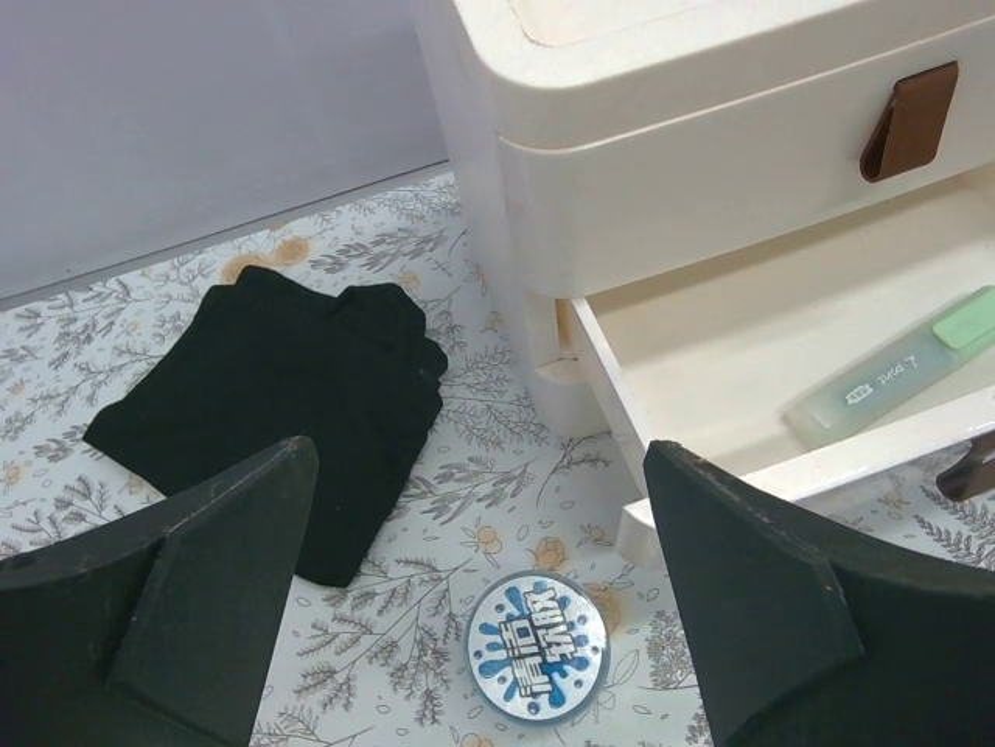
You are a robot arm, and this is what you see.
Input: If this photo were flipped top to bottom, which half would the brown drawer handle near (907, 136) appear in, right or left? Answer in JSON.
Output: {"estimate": "right"}
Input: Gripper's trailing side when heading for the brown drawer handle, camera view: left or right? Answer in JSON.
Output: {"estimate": "left"}
